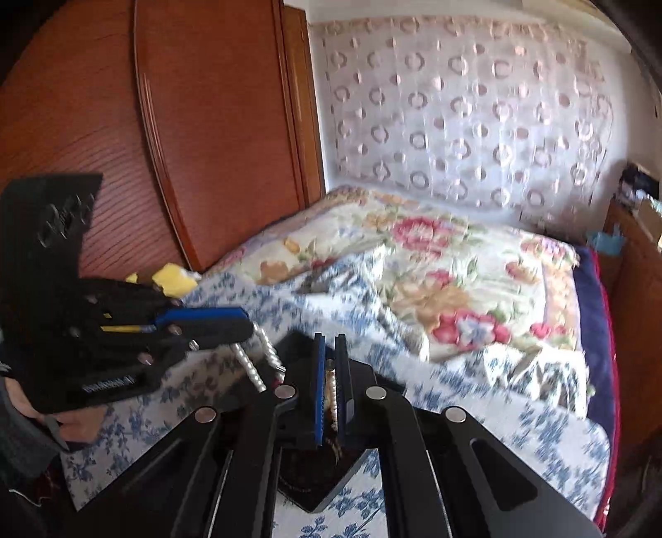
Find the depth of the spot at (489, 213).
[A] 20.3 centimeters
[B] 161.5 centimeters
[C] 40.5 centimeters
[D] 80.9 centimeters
[B]
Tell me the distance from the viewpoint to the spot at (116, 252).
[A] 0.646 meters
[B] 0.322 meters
[A]
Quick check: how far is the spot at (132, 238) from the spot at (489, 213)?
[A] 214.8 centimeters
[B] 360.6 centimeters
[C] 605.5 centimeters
[A]
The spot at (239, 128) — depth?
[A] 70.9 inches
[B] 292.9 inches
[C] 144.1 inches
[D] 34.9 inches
[D]
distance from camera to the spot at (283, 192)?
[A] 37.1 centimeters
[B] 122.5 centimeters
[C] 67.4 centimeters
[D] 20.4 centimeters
[B]
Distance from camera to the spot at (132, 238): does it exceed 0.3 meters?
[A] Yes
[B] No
[A]
